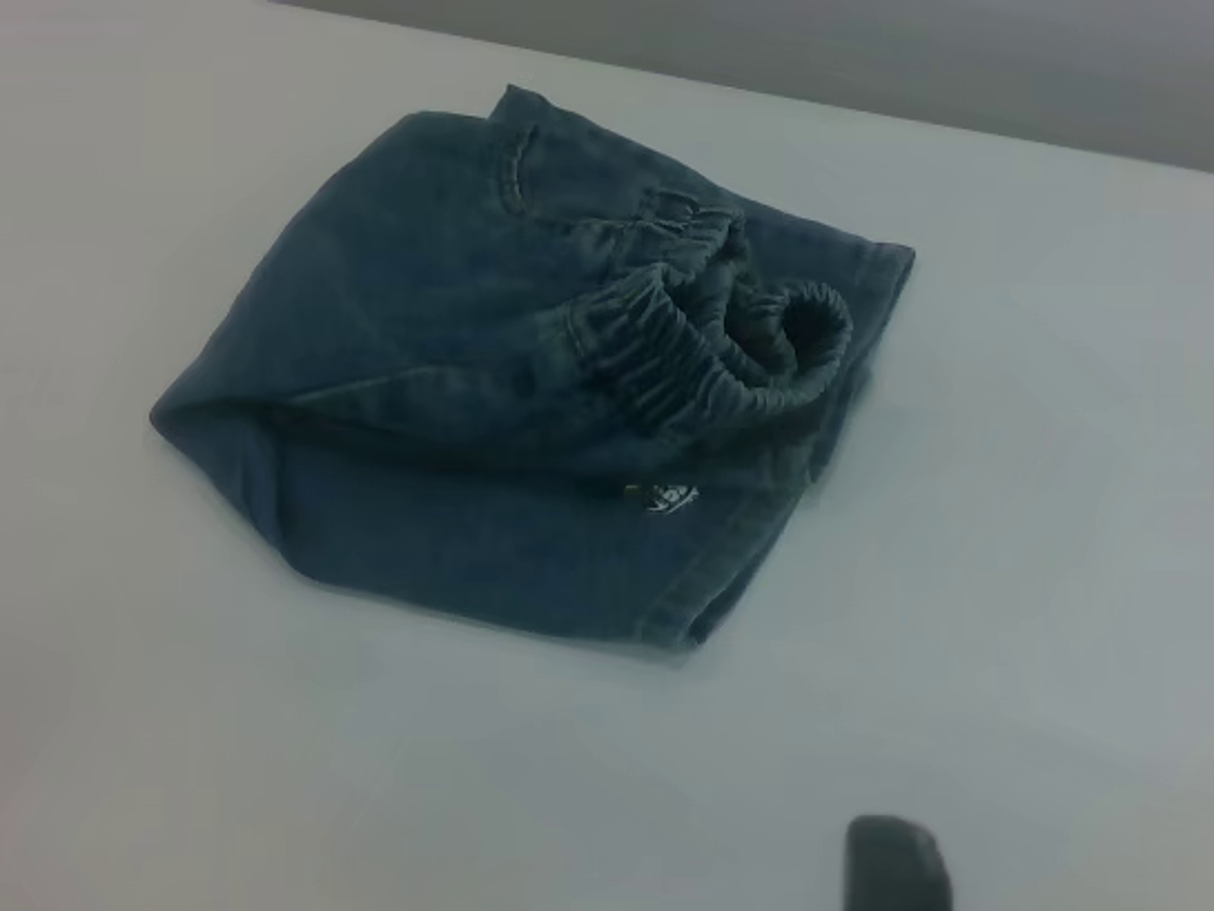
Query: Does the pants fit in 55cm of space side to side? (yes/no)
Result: Yes
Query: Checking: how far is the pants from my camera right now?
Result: Approx. 54.3cm
